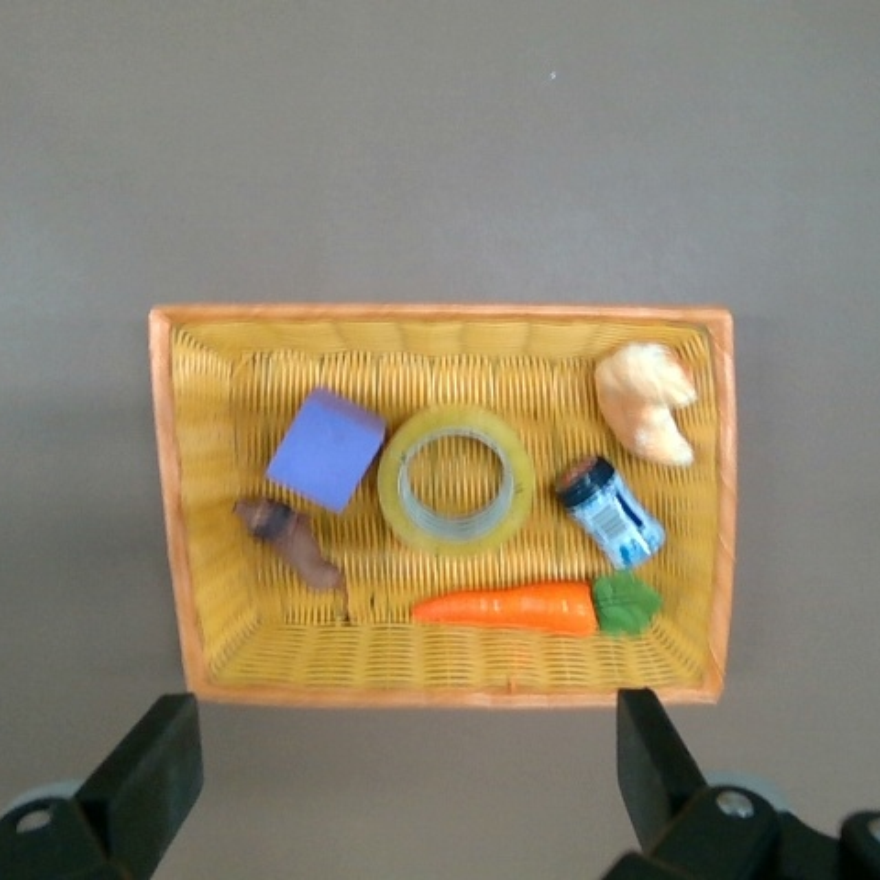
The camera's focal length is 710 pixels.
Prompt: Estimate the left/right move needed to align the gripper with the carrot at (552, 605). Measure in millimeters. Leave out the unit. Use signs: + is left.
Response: -87

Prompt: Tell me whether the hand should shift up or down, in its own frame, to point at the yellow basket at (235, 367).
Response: up

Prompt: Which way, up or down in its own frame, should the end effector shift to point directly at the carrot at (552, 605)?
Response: down

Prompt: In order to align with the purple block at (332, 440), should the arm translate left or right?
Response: left

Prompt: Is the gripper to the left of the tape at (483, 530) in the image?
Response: Yes.

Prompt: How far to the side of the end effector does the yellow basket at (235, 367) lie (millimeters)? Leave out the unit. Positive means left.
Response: 150

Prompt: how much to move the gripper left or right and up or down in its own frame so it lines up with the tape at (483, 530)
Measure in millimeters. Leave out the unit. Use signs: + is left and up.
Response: -34, -48

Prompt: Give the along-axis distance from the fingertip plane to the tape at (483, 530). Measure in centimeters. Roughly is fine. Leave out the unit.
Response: 36

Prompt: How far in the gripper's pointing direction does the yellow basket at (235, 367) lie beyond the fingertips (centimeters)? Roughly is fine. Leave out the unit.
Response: 38

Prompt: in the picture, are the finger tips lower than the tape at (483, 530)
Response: Yes.

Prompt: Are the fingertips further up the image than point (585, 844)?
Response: Yes.

